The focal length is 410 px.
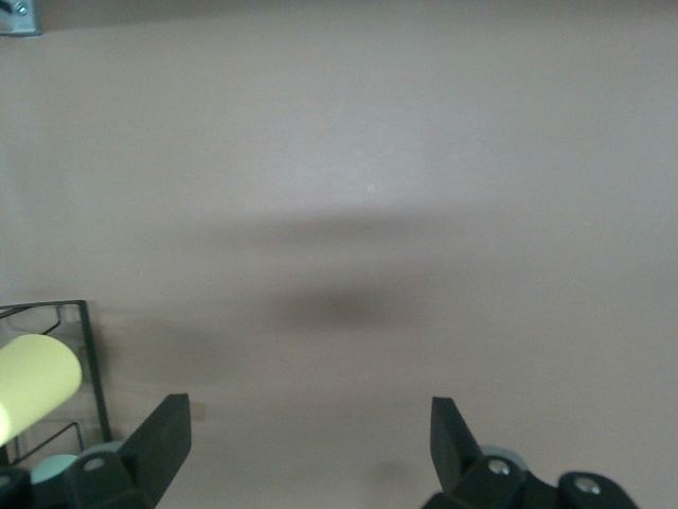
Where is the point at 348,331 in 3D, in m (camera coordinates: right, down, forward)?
(0.007, 0.084, 0.458)

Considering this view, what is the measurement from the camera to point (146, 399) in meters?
0.47

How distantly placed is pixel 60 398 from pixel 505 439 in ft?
1.51

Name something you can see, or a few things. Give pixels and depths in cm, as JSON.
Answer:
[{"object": "holder", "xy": [90, 361], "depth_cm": 46.3}, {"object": "yellow cup", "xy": [37, 382], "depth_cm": 32.9}]

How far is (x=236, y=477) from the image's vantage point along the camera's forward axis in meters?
0.49

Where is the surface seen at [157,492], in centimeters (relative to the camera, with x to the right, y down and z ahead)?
(-5.6, 7.2, 12.3)

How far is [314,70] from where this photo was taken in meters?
0.42

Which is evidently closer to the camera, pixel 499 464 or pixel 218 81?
pixel 499 464

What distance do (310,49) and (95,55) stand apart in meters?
0.22

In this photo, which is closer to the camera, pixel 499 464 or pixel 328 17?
pixel 499 464

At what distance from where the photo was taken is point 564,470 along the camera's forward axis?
0.48 m

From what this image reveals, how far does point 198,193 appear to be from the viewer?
43.8 centimetres

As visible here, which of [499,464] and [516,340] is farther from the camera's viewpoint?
[516,340]

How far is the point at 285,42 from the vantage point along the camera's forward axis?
0.41 m

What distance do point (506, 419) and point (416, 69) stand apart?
400 millimetres

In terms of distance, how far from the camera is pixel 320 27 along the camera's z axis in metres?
0.41

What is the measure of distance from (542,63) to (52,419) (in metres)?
0.67

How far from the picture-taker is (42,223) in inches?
17.49
